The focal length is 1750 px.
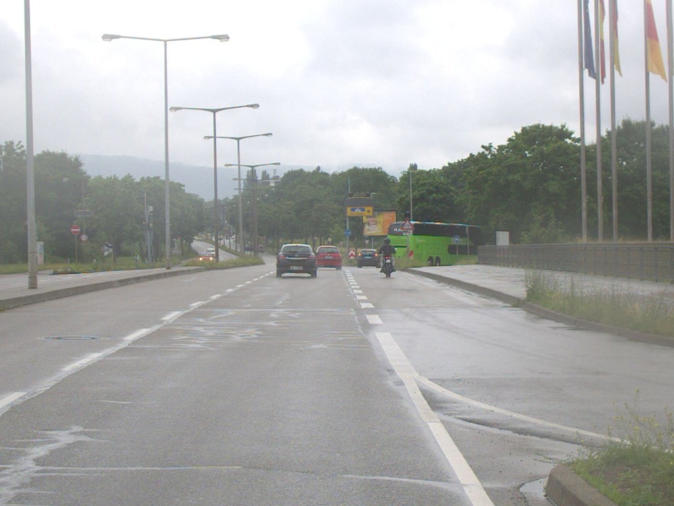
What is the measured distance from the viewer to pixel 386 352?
22720 mm

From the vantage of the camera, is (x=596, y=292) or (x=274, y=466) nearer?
(x=274, y=466)

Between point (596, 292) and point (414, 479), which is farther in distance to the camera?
point (596, 292)

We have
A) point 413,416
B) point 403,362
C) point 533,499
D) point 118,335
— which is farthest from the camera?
point 118,335

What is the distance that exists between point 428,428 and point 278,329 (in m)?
13.6

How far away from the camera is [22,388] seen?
1626 centimetres

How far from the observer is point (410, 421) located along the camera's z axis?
14.2 metres

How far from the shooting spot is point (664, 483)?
9854 millimetres

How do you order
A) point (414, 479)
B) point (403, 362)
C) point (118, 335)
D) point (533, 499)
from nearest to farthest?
point (533, 499) < point (414, 479) < point (403, 362) < point (118, 335)

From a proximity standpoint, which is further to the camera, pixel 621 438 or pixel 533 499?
pixel 621 438

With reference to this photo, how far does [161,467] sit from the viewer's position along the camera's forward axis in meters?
11.1

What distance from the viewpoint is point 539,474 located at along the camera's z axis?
36.8 feet

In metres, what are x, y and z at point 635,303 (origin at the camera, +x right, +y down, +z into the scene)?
(4.90, 0.83, 28.88)

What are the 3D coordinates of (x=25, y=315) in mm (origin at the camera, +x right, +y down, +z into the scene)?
(-5405, 1072, 30204)

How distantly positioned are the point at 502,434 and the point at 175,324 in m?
15.3

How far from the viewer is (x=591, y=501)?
9351 millimetres

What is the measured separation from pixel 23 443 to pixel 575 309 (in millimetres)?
21472

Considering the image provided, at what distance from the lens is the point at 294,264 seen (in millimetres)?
72142

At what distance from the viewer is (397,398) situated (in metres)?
16.1

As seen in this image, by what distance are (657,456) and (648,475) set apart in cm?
41

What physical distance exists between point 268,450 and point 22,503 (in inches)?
118

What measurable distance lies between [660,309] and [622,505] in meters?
18.7

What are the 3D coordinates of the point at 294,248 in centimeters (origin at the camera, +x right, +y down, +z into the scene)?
(-176, -19, 7271)
